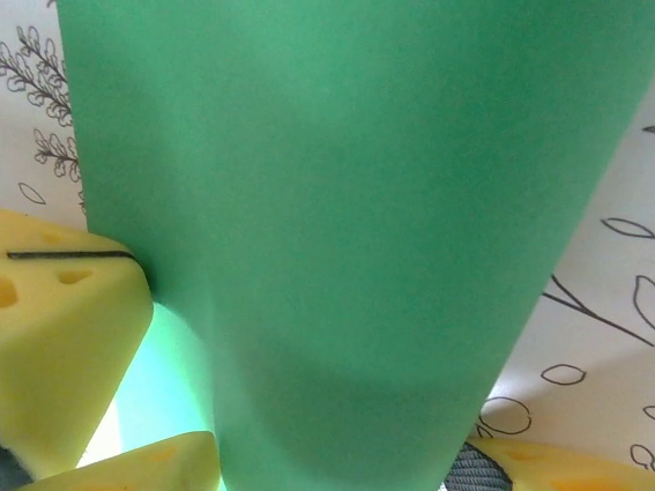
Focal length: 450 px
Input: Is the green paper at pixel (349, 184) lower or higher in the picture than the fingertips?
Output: higher
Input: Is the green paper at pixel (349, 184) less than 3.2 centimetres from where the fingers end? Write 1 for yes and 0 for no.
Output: 0
